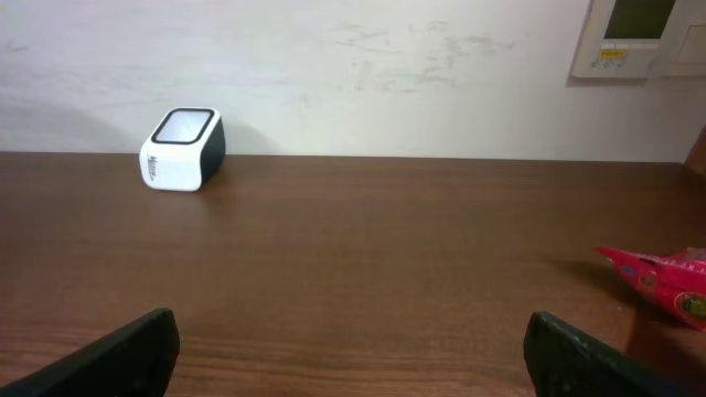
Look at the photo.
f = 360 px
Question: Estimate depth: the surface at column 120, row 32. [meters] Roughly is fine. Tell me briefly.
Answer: 0.55m or so.

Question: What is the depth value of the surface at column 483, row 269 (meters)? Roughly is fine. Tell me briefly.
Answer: Somewhere near 0.37m.

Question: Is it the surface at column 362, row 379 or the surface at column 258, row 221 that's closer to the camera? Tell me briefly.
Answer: The surface at column 362, row 379 is nearer.

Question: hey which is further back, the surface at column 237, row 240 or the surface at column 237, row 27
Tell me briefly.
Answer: The surface at column 237, row 27 is the farther one.

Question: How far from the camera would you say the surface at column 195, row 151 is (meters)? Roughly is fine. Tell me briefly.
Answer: Its depth is about 0.49m.

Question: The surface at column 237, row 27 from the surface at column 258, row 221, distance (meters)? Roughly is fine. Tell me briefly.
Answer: roughly 0.31m

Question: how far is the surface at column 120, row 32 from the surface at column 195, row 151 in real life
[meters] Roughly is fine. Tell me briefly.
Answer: They're about 0.25m apart.

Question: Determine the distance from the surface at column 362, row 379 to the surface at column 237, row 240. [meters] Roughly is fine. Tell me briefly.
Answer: approx 0.22m

